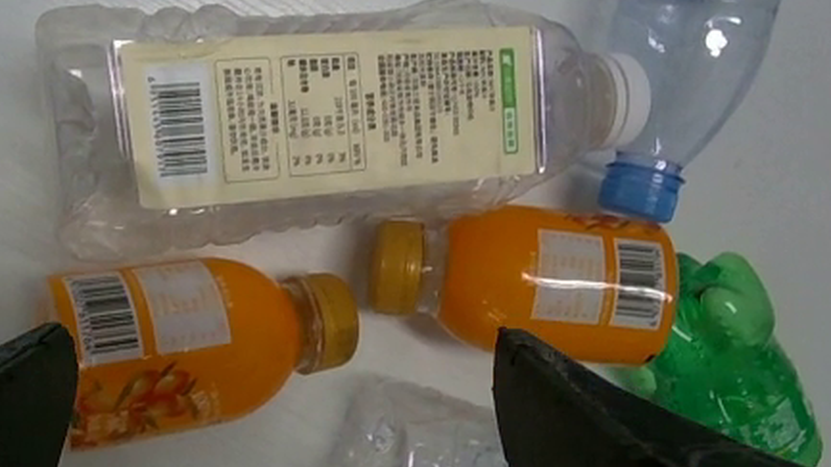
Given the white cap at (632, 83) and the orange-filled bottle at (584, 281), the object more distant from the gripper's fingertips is the white cap.
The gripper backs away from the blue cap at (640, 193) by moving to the left.
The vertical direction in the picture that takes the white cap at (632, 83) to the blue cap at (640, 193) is down.
